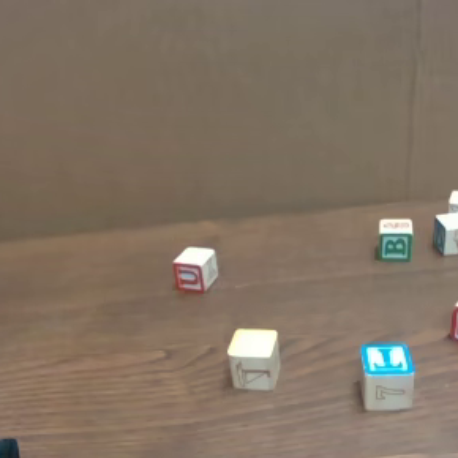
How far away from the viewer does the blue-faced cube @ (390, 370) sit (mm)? Somewhere near 311 millimeters.
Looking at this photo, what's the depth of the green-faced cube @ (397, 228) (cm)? Depth: 47.6 centimeters.
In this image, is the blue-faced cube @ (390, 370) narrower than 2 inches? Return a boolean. True
